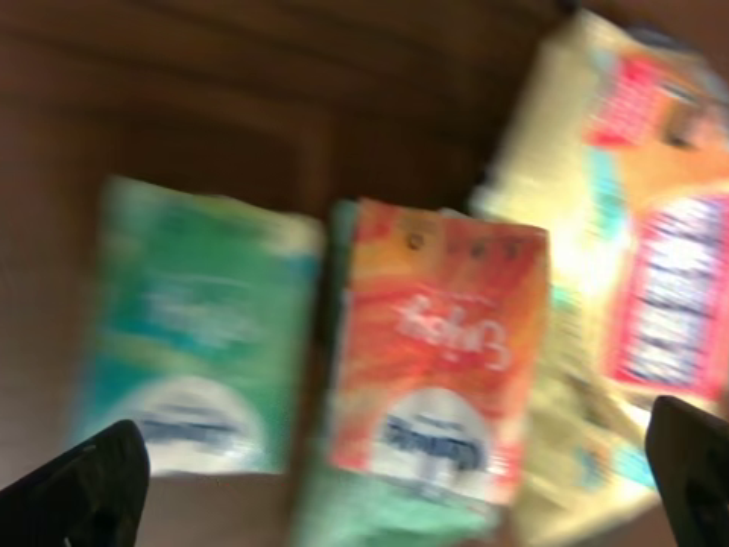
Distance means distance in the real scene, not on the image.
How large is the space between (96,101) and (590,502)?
0.748 feet

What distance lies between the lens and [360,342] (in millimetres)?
151

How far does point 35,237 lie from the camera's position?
0.441 ft

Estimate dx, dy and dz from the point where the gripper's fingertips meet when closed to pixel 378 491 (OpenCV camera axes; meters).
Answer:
(0.001, 0.038, 0.068)

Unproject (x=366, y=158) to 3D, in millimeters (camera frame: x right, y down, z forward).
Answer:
(1, -41, 175)

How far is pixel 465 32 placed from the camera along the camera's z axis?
7.35 inches

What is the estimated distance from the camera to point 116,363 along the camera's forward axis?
124 millimetres

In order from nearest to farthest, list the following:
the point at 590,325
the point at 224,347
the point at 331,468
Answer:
the point at 224,347 < the point at 331,468 < the point at 590,325

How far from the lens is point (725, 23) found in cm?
26.0

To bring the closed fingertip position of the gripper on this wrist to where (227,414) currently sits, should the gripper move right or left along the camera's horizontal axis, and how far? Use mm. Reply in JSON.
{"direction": "left", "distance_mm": 41}

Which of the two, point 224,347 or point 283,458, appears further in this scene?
point 283,458

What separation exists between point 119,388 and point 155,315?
0.066 ft

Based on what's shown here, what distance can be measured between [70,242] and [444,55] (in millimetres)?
141

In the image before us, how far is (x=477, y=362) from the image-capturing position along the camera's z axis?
162 mm

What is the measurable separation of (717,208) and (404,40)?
14.0cm

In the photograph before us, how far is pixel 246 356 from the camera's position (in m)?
0.136

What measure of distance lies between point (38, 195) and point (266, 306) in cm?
6.7

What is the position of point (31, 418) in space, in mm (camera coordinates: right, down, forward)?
(-92, 40, 139)

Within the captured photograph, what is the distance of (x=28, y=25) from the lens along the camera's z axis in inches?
5.02

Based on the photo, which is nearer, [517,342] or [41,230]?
[41,230]

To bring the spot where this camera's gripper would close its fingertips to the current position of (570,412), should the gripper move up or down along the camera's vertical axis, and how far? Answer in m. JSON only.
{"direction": "down", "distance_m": 0.021}

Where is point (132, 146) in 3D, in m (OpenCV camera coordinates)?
(-0.066, -0.036, 0.142)

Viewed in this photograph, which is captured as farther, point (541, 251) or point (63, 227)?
point (541, 251)

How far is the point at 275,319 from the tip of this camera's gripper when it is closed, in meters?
0.056

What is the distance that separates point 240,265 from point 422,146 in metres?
0.088

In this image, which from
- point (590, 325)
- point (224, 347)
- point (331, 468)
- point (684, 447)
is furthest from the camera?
point (590, 325)

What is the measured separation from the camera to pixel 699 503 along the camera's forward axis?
81 mm
